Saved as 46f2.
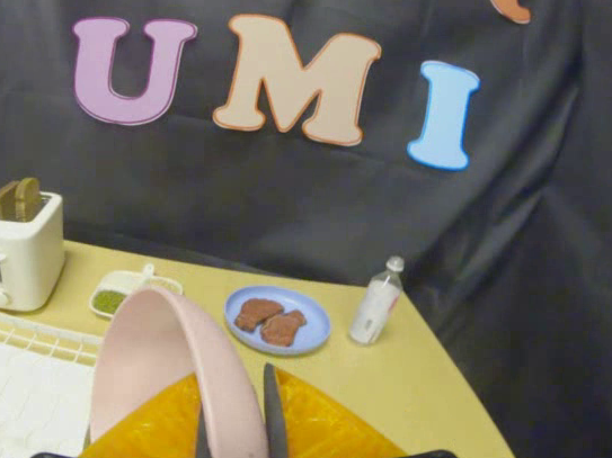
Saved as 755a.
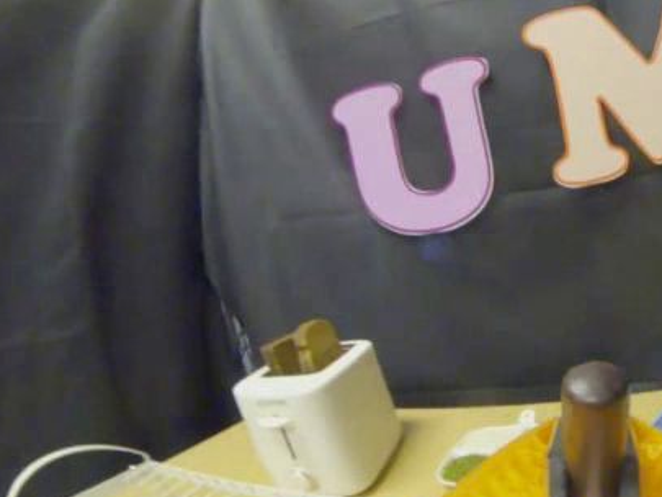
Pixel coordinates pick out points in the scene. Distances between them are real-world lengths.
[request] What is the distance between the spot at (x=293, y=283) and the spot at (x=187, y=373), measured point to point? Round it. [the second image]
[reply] 32cm.
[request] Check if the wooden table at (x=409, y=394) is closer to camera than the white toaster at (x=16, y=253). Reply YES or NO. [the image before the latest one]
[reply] NO.
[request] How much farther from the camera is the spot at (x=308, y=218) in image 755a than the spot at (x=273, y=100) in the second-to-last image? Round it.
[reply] 24cm.
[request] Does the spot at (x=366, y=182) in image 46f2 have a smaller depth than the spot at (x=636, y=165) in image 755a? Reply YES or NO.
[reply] NO.
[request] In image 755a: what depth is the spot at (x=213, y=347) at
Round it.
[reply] 112cm.
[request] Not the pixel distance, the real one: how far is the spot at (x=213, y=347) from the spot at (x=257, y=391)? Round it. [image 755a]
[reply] 56cm.
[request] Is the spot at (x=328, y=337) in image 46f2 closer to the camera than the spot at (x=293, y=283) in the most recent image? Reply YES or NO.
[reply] YES.
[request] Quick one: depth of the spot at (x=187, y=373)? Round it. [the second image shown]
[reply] 106cm.
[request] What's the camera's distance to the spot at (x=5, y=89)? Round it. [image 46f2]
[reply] 65cm.
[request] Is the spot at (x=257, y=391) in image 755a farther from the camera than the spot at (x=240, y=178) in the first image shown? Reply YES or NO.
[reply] NO.
